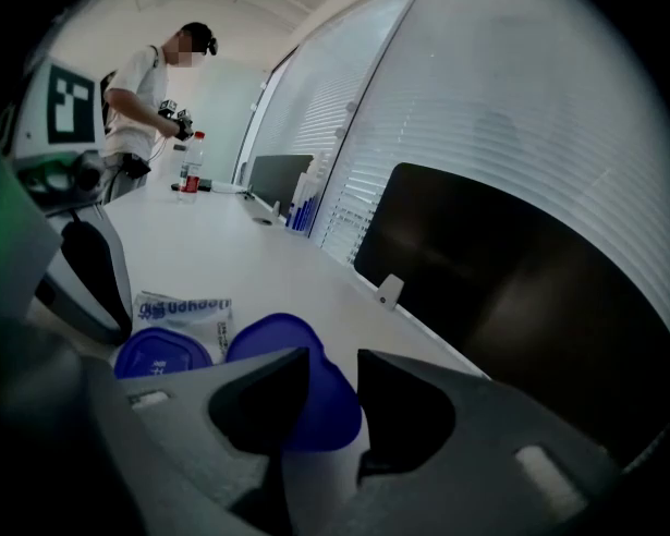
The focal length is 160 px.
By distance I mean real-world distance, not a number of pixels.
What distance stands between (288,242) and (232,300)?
253mm

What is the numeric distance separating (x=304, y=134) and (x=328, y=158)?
0.248 metres

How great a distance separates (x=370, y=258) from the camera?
312mm

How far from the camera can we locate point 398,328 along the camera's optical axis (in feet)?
0.767

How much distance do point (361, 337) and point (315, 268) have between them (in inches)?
6.67

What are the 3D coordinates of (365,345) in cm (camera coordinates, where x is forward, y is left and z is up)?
(18.1, -3.6, -9.1)

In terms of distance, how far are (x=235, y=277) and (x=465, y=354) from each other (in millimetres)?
345

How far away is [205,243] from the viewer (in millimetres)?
239

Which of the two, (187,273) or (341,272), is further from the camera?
(341,272)

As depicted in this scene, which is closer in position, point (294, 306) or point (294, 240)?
point (294, 306)

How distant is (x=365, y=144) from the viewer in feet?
1.132

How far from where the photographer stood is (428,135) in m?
0.239

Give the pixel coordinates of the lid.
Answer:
(272, 337)

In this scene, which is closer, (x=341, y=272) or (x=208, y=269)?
(x=208, y=269)

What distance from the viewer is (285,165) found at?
0.568 meters

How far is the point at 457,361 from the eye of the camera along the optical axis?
19.5cm

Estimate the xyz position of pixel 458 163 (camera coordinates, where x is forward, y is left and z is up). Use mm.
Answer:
(210, -206, 173)

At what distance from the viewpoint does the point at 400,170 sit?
10.14 inches
